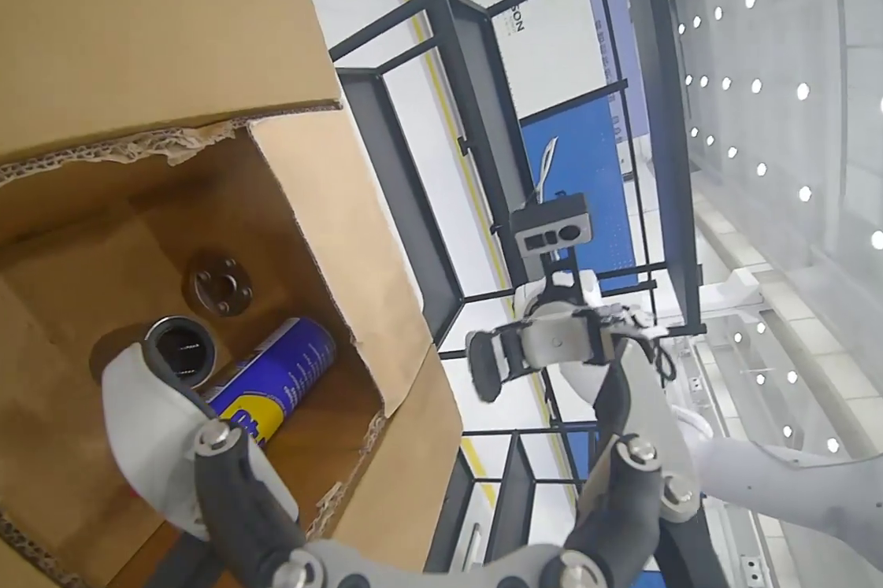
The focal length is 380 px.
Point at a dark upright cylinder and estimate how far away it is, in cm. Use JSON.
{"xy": [181, 352], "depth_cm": 26.6}
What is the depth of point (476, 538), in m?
2.026
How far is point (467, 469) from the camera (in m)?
2.032
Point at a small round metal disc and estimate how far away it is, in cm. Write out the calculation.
Location: (220, 288)
Opposite edges: (185, 272), (252, 298)
Size in the image = sqrt((252 - 185)^2 + (298 - 272)^2) = 72 px
Actual size: about 6.2 cm
Distance = focal length * actual size / size in the image = 380 * 6.2 / 72 = 32.7 cm
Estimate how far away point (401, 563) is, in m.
0.284
